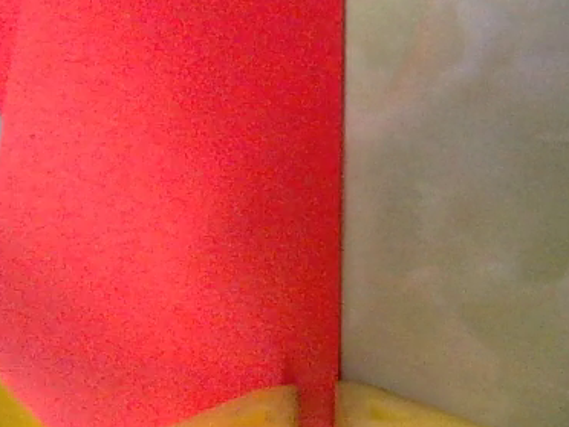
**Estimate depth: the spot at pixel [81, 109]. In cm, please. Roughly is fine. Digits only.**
9

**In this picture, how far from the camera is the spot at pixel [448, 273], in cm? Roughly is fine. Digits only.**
7

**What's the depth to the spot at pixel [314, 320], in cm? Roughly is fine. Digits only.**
9

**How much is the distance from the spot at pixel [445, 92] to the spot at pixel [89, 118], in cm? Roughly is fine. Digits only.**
5

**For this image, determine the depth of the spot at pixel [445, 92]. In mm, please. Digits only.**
60

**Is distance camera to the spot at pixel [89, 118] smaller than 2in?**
No

